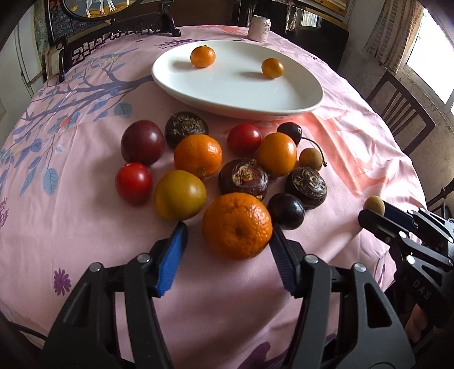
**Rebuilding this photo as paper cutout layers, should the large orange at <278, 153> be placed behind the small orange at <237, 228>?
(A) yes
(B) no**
A

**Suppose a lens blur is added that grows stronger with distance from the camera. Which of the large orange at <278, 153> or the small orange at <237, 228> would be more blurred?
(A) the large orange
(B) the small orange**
A

